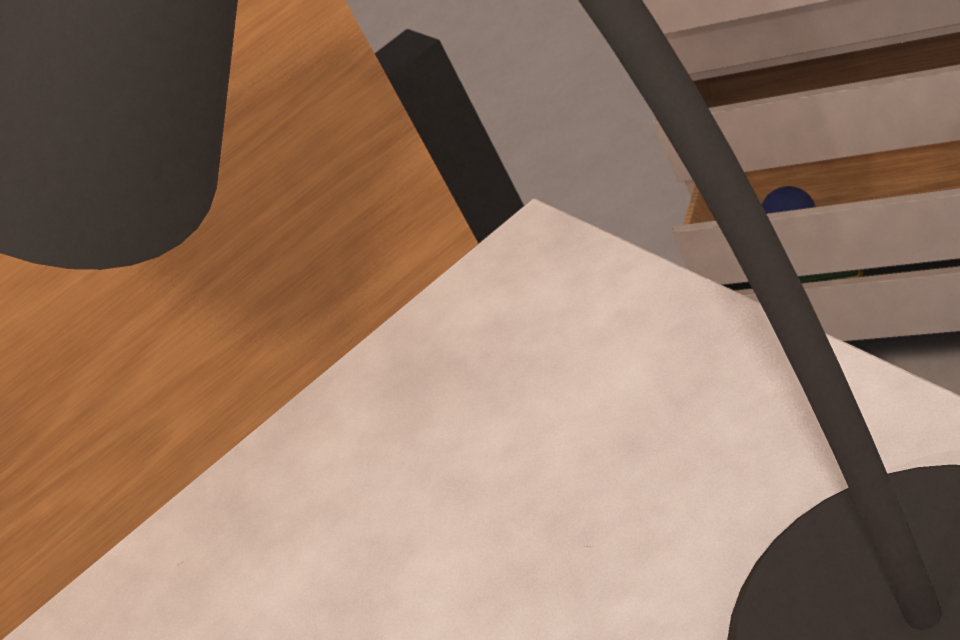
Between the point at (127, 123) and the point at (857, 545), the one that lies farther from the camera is the point at (857, 545).
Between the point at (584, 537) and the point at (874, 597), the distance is 5.3 inches.
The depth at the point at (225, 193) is 32.9 inches.
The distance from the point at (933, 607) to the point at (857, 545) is 1.7 inches.
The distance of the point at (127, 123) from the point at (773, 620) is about 11.0 inches.
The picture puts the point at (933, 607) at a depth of 18.2 inches.
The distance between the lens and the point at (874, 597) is 19.1 inches.
